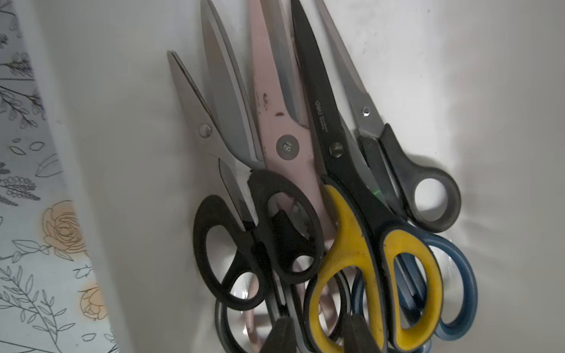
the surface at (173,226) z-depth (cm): 12
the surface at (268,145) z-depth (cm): 13
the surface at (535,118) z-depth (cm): 9
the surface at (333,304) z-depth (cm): 13
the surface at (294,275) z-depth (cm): 12
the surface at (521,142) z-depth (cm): 10
